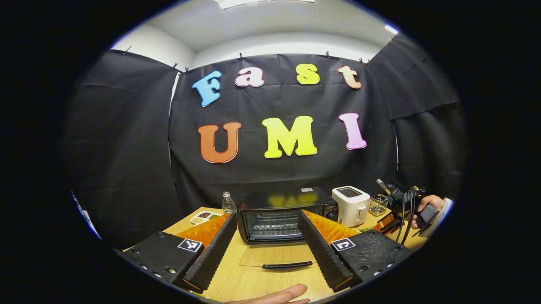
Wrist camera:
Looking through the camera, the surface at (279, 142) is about 0.828 m away.
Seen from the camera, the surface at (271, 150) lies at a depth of 0.824 m.
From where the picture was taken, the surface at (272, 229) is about 0.445 m away.
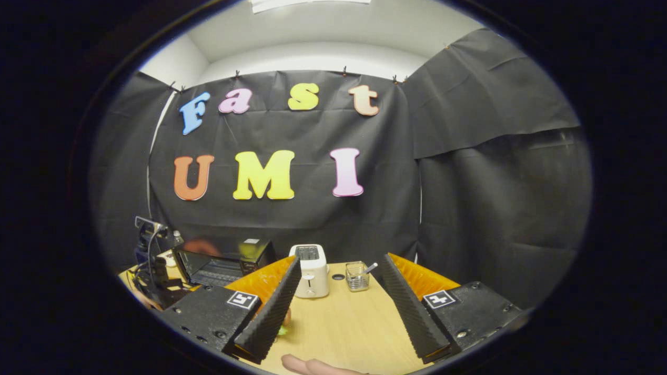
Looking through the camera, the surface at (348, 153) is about 0.922 m away.
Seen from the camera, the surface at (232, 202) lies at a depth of 0.818 m.
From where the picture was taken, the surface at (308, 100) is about 0.934 m away.
